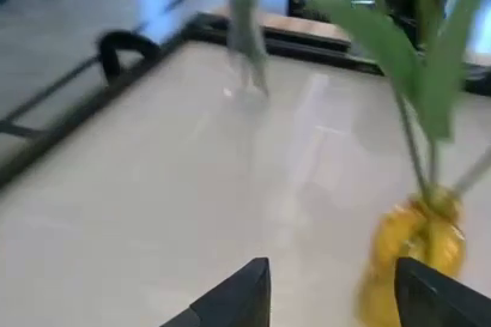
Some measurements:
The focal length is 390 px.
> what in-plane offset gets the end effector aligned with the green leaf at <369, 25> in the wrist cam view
1.3 cm to the right; 6.9 cm up
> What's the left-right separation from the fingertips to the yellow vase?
7.1 cm to the right
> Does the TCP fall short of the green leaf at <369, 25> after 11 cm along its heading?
no
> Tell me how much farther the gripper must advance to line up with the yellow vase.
15.4 cm
